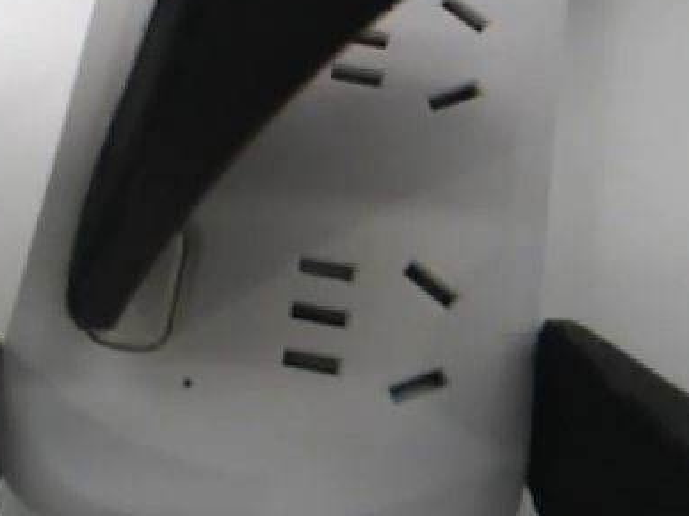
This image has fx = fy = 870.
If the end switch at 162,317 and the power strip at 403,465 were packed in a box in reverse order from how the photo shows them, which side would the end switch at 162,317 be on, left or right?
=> Right
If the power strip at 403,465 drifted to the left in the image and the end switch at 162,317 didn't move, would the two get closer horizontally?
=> Yes
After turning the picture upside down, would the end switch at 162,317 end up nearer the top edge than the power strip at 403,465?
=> No
